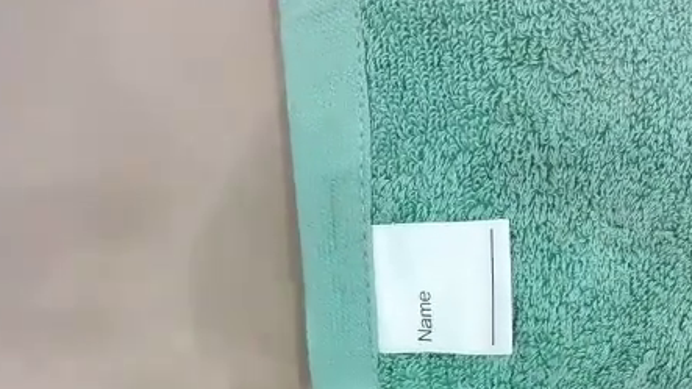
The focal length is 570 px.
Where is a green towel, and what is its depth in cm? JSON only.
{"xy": [642, 74], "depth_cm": 11.7}
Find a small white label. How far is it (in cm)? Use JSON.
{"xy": [441, 272], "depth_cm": 13.1}
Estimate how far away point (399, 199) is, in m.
0.127
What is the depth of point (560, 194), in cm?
12.6
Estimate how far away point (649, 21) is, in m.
0.113
